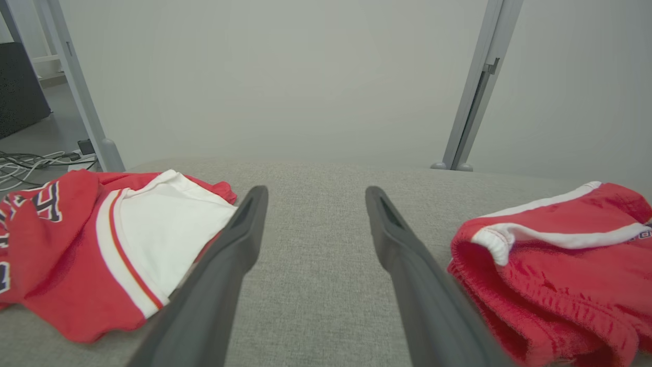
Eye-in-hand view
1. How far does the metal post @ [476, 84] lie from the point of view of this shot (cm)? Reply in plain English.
Looking through the camera, the metal post @ [476, 84] is about 57.4 cm away.
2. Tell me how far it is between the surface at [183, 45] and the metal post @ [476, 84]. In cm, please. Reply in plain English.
The distance from the surface at [183, 45] to the metal post @ [476, 84] is 68.5 cm.
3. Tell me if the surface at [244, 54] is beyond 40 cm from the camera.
Yes
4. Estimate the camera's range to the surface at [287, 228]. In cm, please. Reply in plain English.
The surface at [287, 228] appears at a camera distance of 25.3 cm.
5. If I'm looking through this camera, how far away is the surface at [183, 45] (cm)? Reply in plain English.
Seen from the camera, the surface at [183, 45] lies at a depth of 57.8 cm.
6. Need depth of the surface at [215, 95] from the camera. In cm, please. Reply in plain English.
The estimated depth of the surface at [215, 95] from the camera is 63.5 cm.
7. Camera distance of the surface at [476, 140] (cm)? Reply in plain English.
From the lens, the surface at [476, 140] is about 63.8 cm away.
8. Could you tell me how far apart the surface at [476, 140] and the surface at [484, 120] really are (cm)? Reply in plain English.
The vector from the surface at [476, 140] to the surface at [484, 120] has a length of 5.2 cm.
